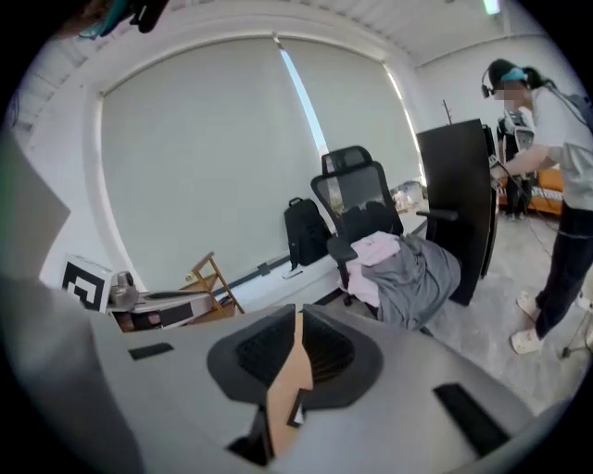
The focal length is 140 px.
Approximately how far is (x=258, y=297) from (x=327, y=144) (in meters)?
1.371

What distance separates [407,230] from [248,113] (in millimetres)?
2041

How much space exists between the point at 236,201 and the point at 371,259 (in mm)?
960

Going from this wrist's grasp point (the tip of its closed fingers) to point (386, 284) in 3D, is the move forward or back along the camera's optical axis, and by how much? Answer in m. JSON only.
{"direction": "forward", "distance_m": 0.385}

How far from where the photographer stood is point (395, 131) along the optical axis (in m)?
1.400

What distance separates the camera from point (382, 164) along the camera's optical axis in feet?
4.554

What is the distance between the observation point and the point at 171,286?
0.869 meters

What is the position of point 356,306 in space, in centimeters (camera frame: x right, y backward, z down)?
(45.9, -100.5, 55.5)

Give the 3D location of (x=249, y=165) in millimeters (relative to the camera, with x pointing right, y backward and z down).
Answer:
(-363, -950, -538)

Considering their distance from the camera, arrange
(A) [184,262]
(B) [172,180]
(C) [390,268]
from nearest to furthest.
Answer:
(C) [390,268] < (B) [172,180] < (A) [184,262]

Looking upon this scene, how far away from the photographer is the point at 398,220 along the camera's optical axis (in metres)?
0.852

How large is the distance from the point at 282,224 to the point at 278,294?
54.6 centimetres

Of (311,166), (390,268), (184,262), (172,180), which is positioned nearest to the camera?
(390,268)

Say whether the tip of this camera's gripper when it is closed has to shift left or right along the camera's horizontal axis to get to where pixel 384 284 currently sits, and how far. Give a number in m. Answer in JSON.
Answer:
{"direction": "right", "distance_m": 0.351}

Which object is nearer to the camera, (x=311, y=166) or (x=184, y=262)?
(x=184, y=262)

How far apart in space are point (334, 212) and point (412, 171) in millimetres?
1848

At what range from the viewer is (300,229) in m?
1.065

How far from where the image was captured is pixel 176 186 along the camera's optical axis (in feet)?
2.550

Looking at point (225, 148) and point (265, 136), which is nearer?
point (225, 148)

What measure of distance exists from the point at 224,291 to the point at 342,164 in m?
1.333

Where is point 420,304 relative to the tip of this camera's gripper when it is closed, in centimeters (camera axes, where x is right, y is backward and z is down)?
(48.8, -31.4, 21.2)

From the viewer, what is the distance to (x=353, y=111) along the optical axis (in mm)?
1135

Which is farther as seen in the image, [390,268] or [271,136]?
[271,136]

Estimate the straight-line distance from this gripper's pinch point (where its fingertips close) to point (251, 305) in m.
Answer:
0.928

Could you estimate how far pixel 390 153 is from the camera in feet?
4.642

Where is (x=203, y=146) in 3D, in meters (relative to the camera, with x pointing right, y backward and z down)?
(-0.680, -0.790, -0.650)

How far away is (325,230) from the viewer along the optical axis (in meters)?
1.128
